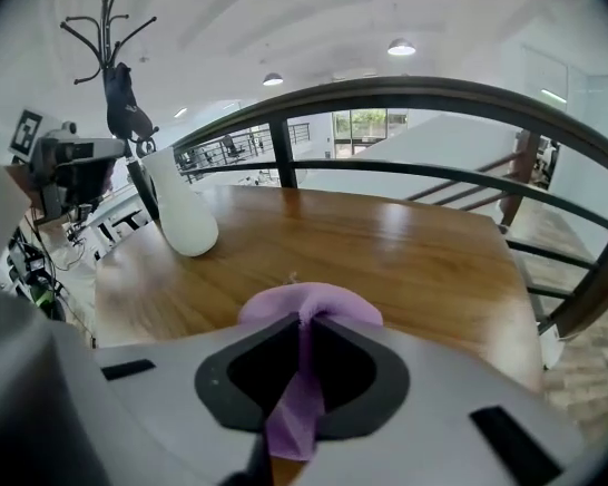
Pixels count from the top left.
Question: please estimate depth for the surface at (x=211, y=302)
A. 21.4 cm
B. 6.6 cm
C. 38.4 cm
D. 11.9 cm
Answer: A

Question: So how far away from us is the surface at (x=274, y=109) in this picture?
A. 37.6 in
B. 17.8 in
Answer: B

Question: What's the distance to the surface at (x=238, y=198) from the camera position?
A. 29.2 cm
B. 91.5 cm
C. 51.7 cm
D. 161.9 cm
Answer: C

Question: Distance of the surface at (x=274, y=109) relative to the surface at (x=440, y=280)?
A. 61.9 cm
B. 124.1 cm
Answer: A

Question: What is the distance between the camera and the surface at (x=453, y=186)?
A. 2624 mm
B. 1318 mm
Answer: B

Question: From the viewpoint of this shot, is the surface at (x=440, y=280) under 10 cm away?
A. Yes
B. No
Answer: B

